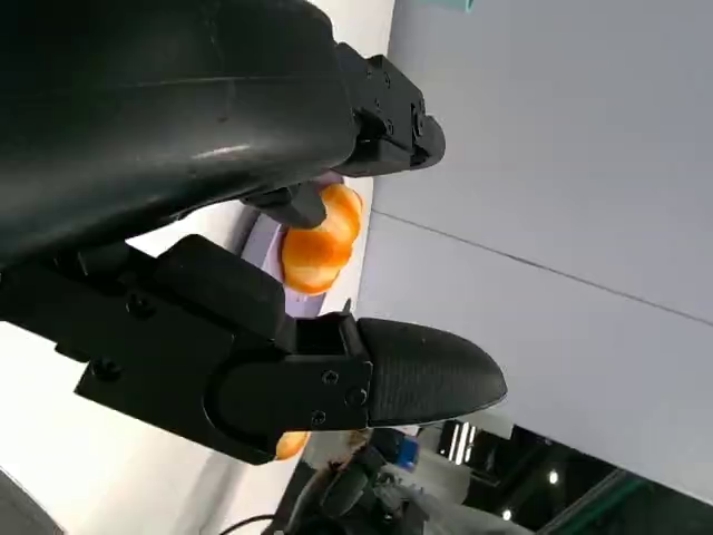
(1) Check whether the distance from the camera to the plate at pixel (262, 242) exceeds 16 centimeters.
[A] Yes
[B] No
Solution: A
(2) Tell me the distance from the viewpoint to pixel (667, 143).
[A] 48.4 centimeters
[B] 96.5 centimeters
Solution: A
(3) What's the distance from my viewpoint to pixel (97, 435)?
[A] 10.9 centimeters
[B] 21.8 centimeters
Solution: B
(4) How far from the camera would you say pixel (533, 421) is?
[A] 77.5 centimeters
[B] 144.2 centimeters
Solution: A
(5) please estimate depth for pixel (496, 65)
[A] 50.5 centimeters
[B] 16.0 centimeters
[C] 28.4 centimeters
Solution: A
